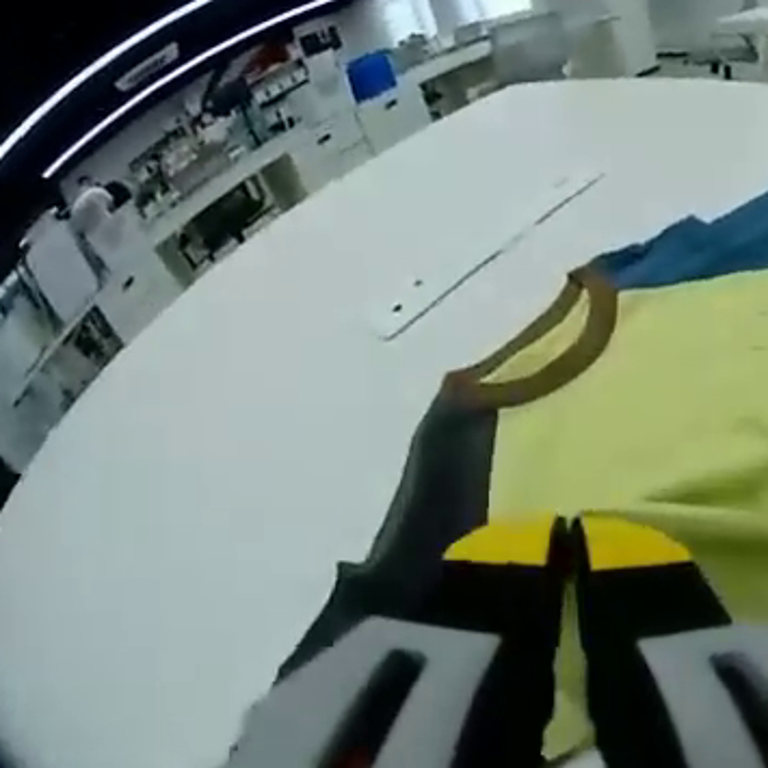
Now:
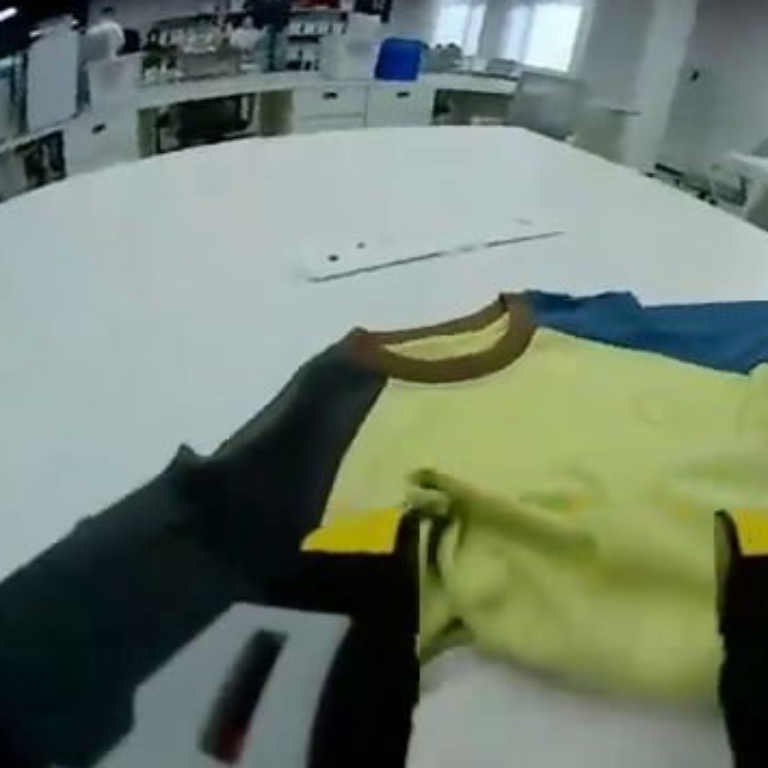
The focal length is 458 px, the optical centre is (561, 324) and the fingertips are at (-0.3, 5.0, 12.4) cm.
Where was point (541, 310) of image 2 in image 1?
[615, 272]
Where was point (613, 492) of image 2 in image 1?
[764, 441]
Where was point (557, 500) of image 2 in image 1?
[715, 474]
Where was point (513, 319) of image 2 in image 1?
[592, 294]
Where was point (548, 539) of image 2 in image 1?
[727, 524]
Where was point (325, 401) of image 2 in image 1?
[449, 459]
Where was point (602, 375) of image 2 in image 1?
[698, 317]
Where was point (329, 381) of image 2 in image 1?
[445, 438]
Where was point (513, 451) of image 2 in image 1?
[644, 437]
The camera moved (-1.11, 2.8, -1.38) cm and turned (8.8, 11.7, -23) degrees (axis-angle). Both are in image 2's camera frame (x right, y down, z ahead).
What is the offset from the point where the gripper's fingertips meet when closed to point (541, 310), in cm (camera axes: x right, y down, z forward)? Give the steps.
In image 1: (615, 272)
Lens distortion: small
With the camera's turn undone = (615, 272) rotated by (-8.8, -11.7, 23) degrees = (525, 348)
Disparity in y = 348 - 310 = 38 px
Pixels from centre = 348 - 324 = 24 px
Depth = (focal length * move down - pixels from centre * move ahead) / disparity = (458 * 2.8 - 24 * (-1.38)) / 38 = (1282.4 - (-33.12)) / 38 = 1315.52 / 38 = 34.6 cm
Right of the camera = (x - centre x) * depth / focal length = (541 - 561) * 34.6 / 458 = -1.5 cm
Down from the camera = (y - centre y) * depth / focal length = (310 - 324) * 34.6 / 458 = -1.1 cm
From the fingertips = (right, down, depth) - fingertips = (-1.5, -1.1, 34.6) - (-0.3, 5.0, 12.4) = (-1.2, -6.1, 22.2) cm
Would closing now pinch that exact spot? no
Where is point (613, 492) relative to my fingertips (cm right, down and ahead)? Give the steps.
In image 1: (764, 441)
Lens distortion: too large to triangulate
Depth: about 21.1 cm
Right of the camera: about 2.5 cm
Down from the camera: about 8.2 cm
From the fingertips = (right, down, depth) - fingertips = (2.5, 8.2, 21.1) - (-0.3, 5.0, 12.4) = (2.8, 3.2, 8.7) cm
Would closing now pinch that exact spot? no
